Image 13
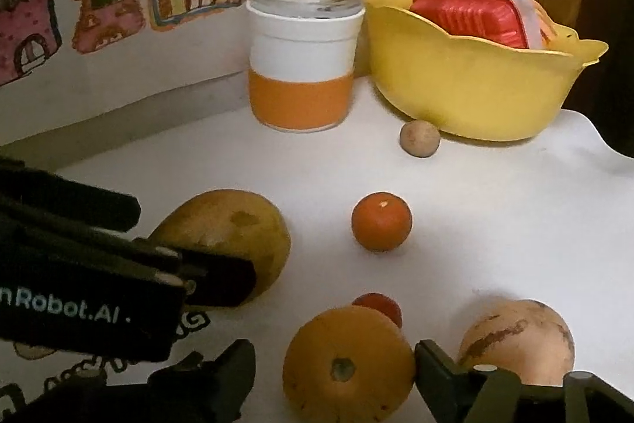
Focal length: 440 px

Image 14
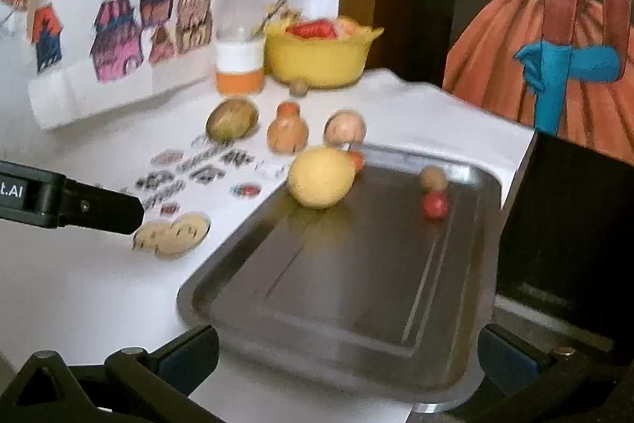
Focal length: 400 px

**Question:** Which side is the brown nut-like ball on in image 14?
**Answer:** right

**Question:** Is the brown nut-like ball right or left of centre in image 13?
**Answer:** right

